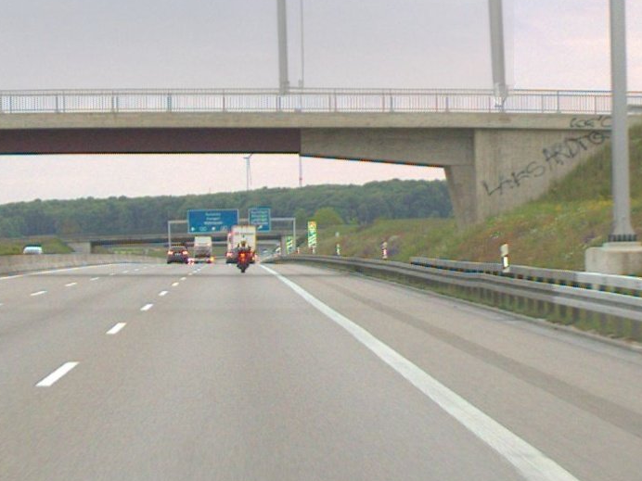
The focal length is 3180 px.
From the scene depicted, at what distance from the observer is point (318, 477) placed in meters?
19.8

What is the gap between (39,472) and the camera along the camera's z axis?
66.6ft

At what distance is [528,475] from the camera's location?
20.2 metres

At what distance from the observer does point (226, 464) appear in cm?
2071

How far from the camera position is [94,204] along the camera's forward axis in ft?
242

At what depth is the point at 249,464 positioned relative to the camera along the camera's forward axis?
20691 millimetres

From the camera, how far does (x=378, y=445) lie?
22.9 meters

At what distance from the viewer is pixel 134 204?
73.6 metres

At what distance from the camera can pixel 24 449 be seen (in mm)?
22365
